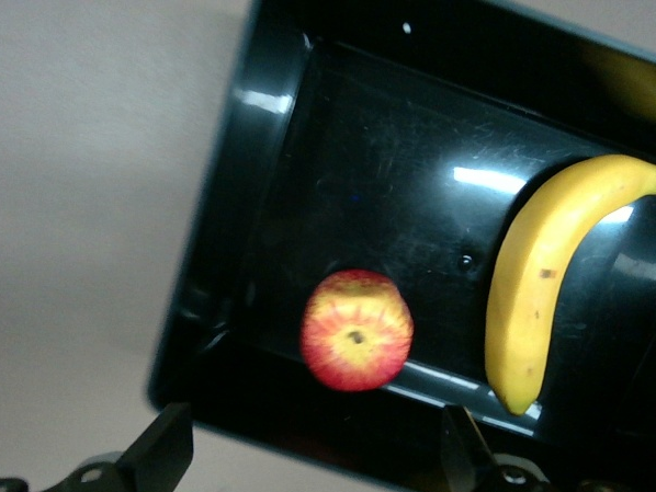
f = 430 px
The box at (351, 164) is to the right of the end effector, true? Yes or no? Yes.
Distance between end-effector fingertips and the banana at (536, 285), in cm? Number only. 17.1
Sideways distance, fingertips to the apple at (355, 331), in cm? right: 1.7
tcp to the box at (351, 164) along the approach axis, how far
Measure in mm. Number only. 139
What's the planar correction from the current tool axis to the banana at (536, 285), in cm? right: 13.0 and up: 4.2
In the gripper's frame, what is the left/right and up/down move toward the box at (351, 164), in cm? right: 1.6 and up: 12.1
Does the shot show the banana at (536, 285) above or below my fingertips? Above.
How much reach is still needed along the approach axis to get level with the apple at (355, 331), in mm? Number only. 81
